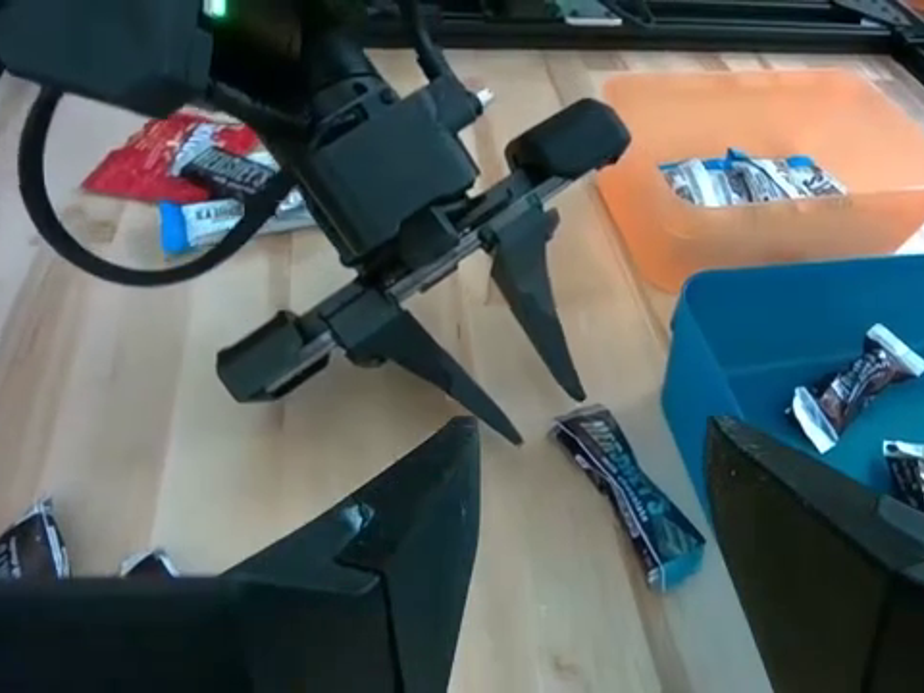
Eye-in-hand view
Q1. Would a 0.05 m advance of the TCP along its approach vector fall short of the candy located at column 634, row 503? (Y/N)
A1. Y

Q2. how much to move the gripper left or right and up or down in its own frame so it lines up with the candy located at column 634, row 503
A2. right: 0.022 m / down: 0.089 m

